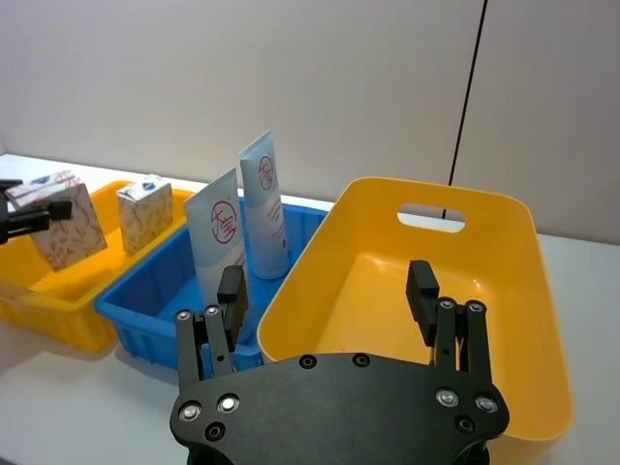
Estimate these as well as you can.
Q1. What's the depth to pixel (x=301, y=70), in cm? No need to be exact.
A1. roughly 56 centimetres

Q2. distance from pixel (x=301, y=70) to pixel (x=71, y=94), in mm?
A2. roughly 466 millimetres

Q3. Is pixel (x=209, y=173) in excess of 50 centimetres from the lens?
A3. yep

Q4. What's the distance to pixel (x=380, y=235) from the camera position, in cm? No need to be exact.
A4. roughly 49 centimetres

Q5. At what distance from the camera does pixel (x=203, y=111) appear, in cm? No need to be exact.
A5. roughly 65 centimetres

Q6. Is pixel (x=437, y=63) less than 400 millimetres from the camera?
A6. nope

